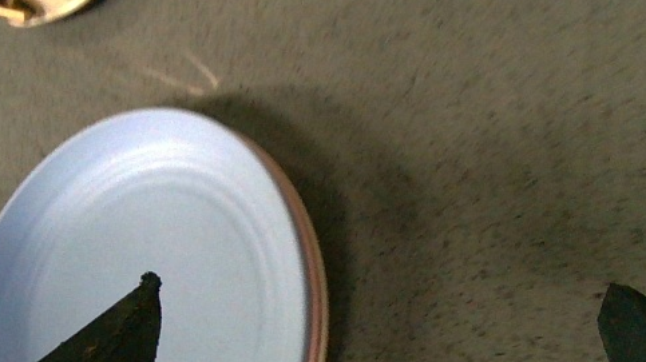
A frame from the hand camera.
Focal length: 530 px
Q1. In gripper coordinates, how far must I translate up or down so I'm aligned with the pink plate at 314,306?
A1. 9 cm down

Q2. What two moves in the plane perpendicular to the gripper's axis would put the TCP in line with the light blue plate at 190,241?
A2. 8 cm to the left, 10 cm down

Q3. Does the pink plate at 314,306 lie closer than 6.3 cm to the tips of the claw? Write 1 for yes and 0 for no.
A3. 0

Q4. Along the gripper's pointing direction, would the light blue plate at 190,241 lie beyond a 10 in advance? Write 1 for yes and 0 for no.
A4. 0

